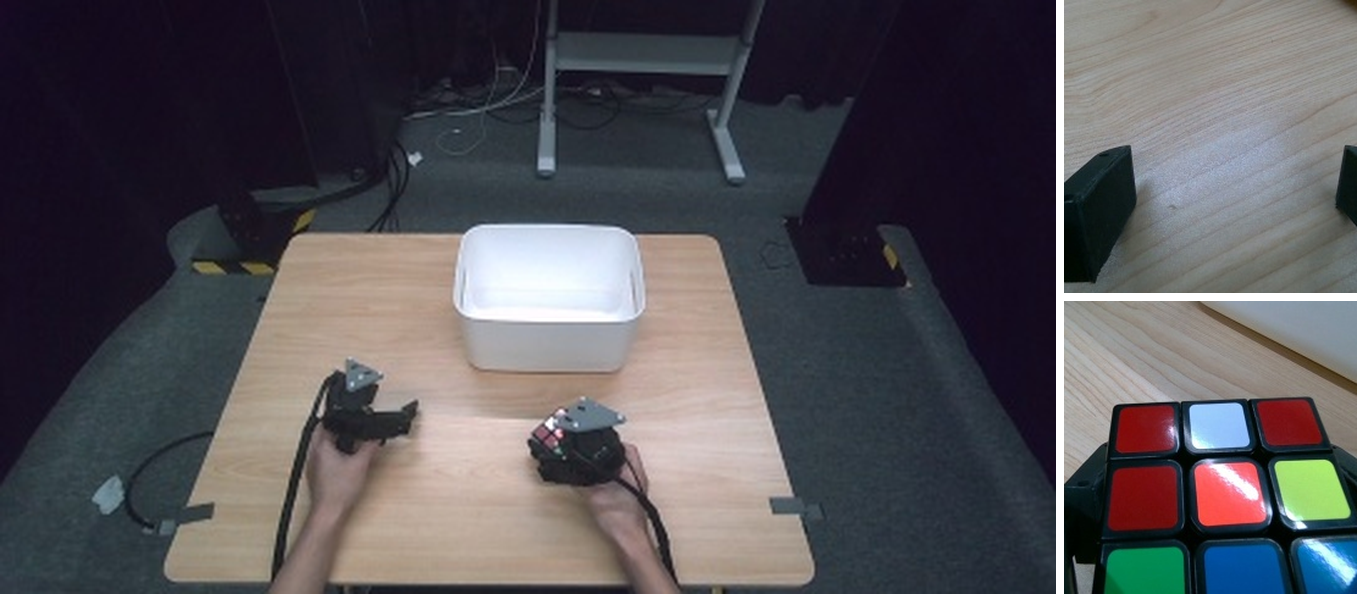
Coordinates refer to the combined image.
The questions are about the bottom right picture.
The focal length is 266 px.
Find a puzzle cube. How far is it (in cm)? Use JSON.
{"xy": [1230, 498], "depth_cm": 5.9}
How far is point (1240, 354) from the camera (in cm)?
17.3
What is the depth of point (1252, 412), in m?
0.072
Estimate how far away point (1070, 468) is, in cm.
12.6
